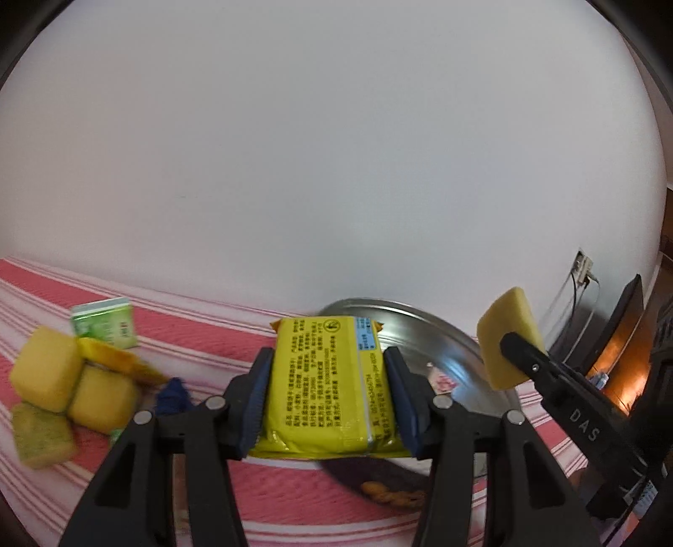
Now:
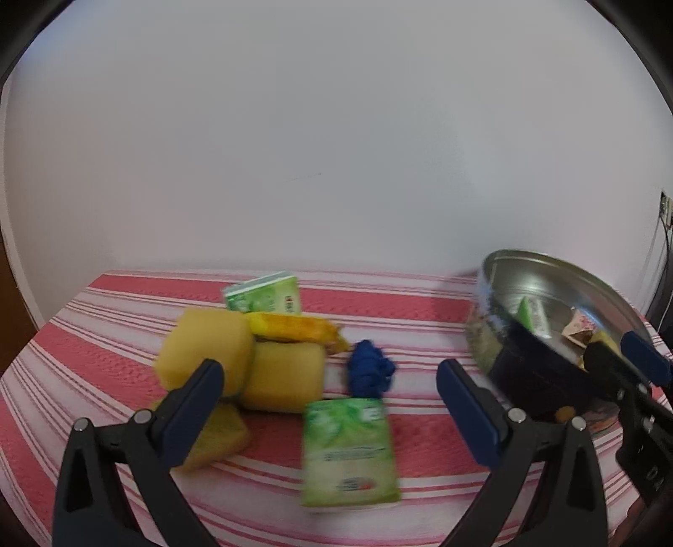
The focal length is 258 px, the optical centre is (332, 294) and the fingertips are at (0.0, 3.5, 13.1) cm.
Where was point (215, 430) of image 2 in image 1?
[50, 437]
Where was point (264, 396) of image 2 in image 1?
[83, 416]
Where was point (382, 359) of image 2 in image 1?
[184, 400]
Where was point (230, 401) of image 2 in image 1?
[62, 414]
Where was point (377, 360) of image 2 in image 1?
[179, 401]
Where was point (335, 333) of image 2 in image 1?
[141, 370]
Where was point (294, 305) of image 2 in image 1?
[129, 331]
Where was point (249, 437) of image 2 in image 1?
[77, 448]
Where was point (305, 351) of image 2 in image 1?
[118, 382]
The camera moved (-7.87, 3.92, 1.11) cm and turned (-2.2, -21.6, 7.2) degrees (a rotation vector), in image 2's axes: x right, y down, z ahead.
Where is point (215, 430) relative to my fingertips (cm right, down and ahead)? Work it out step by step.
In image 1: (50, 437)
Lens distortion: too large to triangulate
Depth by eye: about 14.5 cm
Right of the camera: about -7.9 cm
Down from the camera: about 9.2 cm
Offset = (right, down, depth) - fingertips = (-7.9, 9.2, 14.5) - (0.0, 3.5, 13.1) = (-7.9, 5.7, 1.4) cm
Is that point where the fingertips would close? no
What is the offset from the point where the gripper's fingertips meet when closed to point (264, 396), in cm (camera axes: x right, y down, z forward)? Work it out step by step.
In image 1: (83, 416)
Lens distortion: too large to triangulate
Depth by eye: about 16.5 cm
Right of the camera: about -4.7 cm
Down from the camera: about 7.1 cm
Offset = (right, down, depth) - fingertips = (-4.7, 7.1, 16.5) - (0.0, 3.5, 13.1) = (-4.7, 3.6, 3.4) cm
Is that point where the fingertips would close? no
